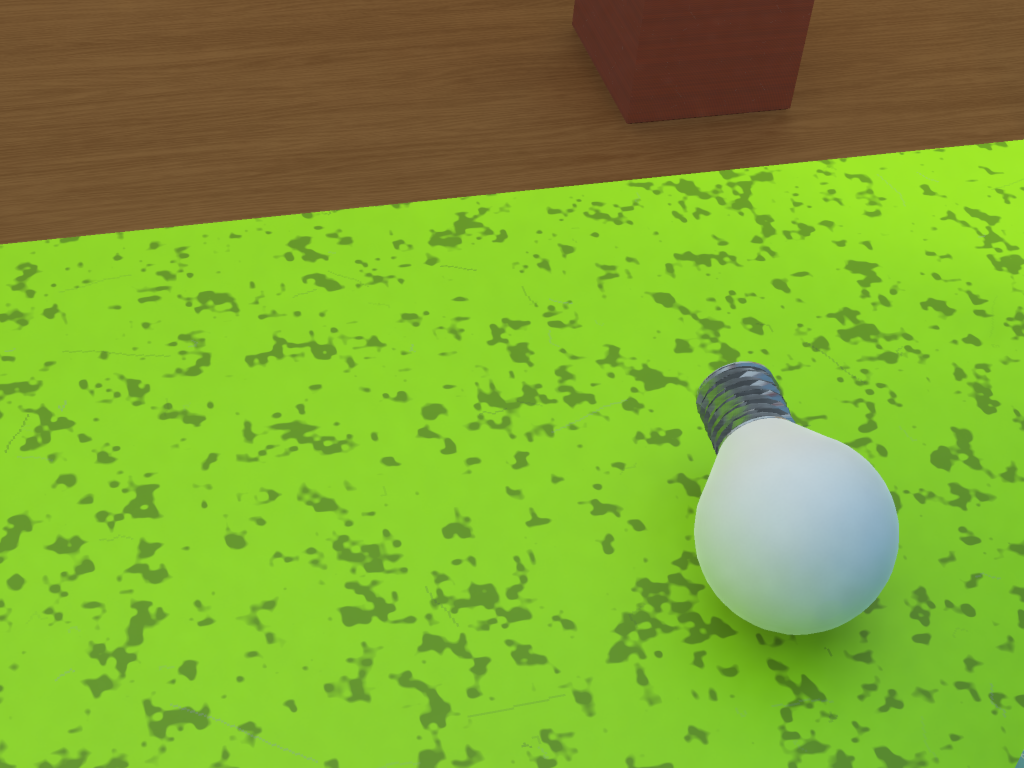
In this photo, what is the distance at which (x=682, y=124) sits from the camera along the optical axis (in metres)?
2.172

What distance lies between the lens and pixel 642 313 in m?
0.596

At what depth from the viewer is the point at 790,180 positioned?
2.169 ft

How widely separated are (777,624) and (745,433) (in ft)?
0.185

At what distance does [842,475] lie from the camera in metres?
0.466

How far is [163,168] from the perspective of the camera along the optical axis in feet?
6.622

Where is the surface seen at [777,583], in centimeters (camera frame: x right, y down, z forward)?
(7.1, 5.4, 46.2)

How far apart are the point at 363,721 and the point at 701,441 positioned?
0.153 m

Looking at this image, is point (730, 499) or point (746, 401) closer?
point (730, 499)

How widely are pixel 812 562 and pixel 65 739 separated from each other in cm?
20.2

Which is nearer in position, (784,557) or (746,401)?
(784,557)

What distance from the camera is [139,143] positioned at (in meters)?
2.051

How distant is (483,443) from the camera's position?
0.543m

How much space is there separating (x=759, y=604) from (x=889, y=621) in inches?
2.19

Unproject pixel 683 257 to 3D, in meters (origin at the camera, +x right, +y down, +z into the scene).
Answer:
(0.062, -0.046, 0.621)

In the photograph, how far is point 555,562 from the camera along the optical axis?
20.04 inches

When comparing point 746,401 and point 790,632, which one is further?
point 746,401
